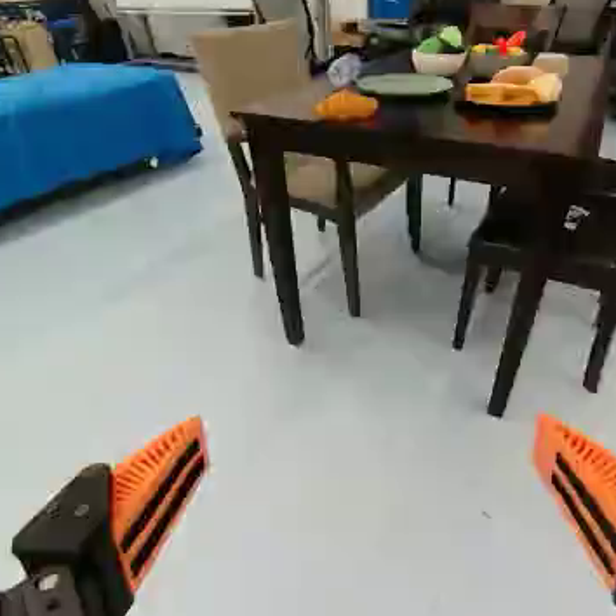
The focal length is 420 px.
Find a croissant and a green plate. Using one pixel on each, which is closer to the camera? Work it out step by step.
Croissant: pixel (343, 105), depth ≈ 84.7 cm
Green plate: pixel (401, 84), depth ≈ 108.9 cm
Comparison: 84.7 < 108.9
Answer: croissant
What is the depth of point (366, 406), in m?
1.192
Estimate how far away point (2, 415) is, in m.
1.184
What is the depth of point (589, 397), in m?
1.191
